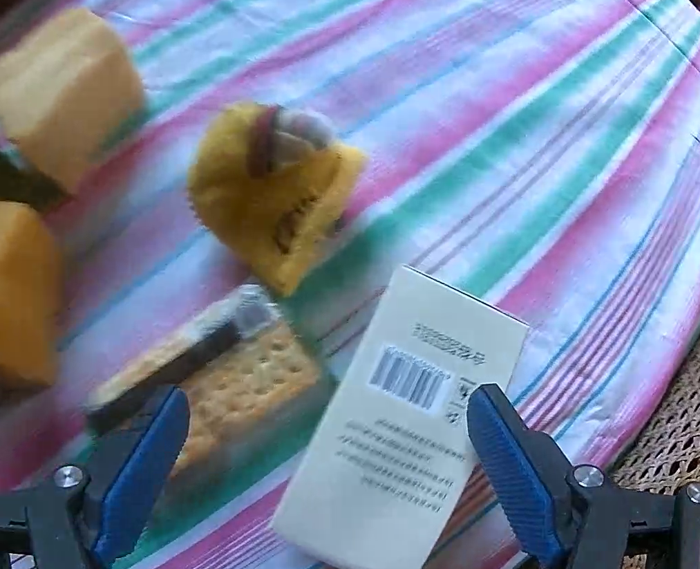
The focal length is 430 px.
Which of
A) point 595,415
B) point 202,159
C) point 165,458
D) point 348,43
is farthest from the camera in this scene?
point 348,43

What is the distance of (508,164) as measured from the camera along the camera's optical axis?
186 mm

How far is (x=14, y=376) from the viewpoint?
0.418ft

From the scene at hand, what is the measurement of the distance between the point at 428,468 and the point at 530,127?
169mm

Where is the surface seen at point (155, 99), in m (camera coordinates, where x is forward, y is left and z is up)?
(0.180, 0.096, 0.091)

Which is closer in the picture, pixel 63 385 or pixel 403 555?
pixel 403 555

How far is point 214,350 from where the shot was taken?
143 mm

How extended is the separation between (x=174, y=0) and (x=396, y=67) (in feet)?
0.464

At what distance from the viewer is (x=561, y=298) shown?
6.84 inches

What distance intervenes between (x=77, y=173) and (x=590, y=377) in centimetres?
25.6

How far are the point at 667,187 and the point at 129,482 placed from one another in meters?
0.280

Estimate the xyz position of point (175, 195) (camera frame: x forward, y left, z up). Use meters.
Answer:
(0.170, 0.075, 0.038)

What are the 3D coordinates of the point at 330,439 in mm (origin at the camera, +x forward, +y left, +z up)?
(118, 5, -45)

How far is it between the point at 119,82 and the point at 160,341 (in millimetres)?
121

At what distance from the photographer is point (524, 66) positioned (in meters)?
0.202

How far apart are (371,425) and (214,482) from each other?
0.242 feet

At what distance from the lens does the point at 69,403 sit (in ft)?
0.481

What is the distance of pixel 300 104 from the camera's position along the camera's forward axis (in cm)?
18.4

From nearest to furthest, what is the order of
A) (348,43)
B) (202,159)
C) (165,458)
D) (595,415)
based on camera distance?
(165,458) < (202,159) < (595,415) < (348,43)

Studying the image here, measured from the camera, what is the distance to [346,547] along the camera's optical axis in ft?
0.350

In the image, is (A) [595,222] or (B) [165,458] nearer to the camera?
(B) [165,458]

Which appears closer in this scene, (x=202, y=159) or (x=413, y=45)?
(x=202, y=159)

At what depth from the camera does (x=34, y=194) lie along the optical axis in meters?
0.160
